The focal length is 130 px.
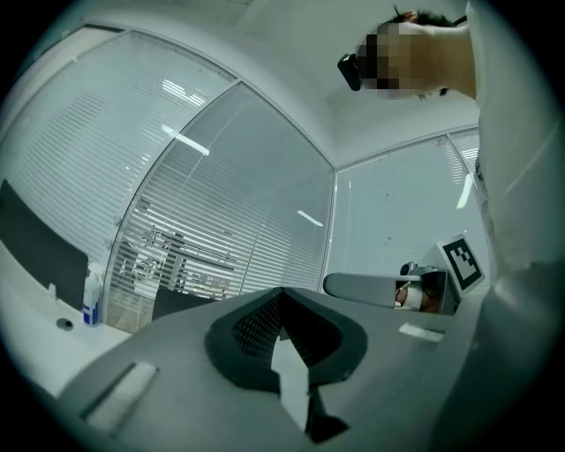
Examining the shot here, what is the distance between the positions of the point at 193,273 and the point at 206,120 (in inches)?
29.09

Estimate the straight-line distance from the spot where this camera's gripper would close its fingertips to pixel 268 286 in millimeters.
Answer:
650

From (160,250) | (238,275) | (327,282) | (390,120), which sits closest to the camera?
(327,282)

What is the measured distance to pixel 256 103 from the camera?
742 mm

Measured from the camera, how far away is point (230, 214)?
1.959 ft

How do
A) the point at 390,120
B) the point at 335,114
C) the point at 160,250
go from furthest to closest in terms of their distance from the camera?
1. the point at 335,114
2. the point at 390,120
3. the point at 160,250

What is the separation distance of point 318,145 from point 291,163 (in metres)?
0.47

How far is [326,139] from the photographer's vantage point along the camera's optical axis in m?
1.27

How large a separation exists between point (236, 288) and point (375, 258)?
86.2 cm

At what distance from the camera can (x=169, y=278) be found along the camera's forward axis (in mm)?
394

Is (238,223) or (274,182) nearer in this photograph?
(238,223)

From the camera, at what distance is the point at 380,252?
2.499 feet

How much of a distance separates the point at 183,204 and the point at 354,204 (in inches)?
45.86

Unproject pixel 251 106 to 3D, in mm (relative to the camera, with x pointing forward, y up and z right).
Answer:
(711, 796, -218)

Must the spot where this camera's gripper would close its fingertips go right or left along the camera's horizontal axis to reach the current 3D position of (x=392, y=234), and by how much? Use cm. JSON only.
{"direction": "right", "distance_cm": 71.8}

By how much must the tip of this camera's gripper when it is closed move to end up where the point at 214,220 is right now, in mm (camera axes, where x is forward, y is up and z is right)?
(437, 70, -309)

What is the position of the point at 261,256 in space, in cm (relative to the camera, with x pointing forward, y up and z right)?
(67.9, -16.9, -11.4)

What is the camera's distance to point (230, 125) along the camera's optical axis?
24.31 inches

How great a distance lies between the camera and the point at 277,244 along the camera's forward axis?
0.75 m

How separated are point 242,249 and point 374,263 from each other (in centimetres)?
82.5

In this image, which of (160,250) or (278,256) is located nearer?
(160,250)

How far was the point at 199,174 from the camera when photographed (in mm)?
513

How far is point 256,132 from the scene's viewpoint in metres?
0.73

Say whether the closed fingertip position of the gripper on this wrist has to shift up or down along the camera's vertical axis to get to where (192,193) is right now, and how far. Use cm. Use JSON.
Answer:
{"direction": "up", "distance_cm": 18.2}

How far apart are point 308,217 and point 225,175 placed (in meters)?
0.62

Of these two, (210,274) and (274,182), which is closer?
(210,274)

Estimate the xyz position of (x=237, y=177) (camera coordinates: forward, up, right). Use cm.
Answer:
(63.1, 23.9, -23.5)
